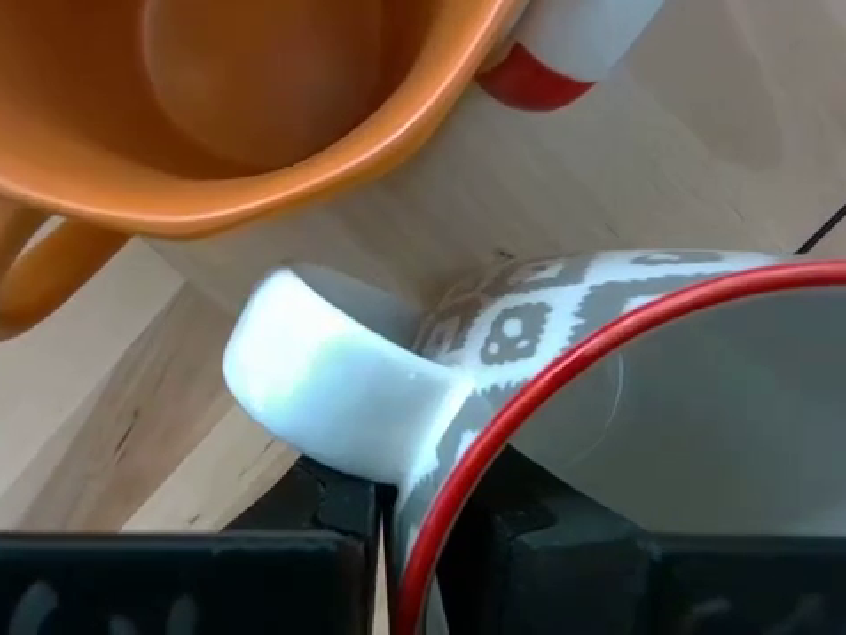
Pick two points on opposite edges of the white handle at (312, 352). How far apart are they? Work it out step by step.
True size ≈ 2.9 cm
Edges: (245, 309), (433, 429)
Apparent size = √((433 − 245)² + (429 − 309)²) = 223 px
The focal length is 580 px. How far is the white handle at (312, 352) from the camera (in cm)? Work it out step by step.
Depth = focal length × true size ÷ apparent size = 580 × 2.9 ÷ 223 = 7.5 cm
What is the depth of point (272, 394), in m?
0.073
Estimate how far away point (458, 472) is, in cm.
6.4
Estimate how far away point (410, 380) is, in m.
0.072
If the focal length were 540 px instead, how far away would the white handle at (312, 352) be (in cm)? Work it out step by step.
Depth = focal length × true size ÷ apparent size = 540 × 2.9 ÷ 223 = 7.0 cm
